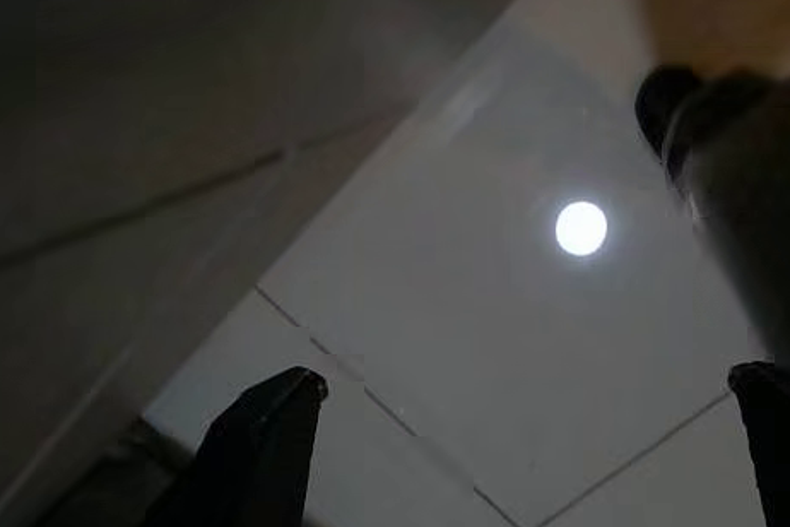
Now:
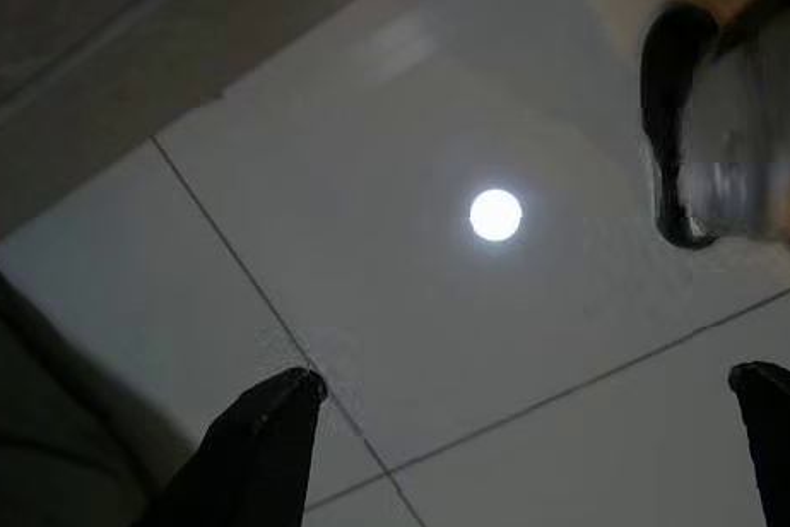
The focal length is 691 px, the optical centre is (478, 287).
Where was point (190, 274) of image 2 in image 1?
hidden
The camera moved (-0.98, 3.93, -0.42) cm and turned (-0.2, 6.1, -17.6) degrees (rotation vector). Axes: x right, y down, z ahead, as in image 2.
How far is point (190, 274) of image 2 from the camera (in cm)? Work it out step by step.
Match in image 1: hidden, so can't triangulate
Depth by eye ≈ 69.3 cm
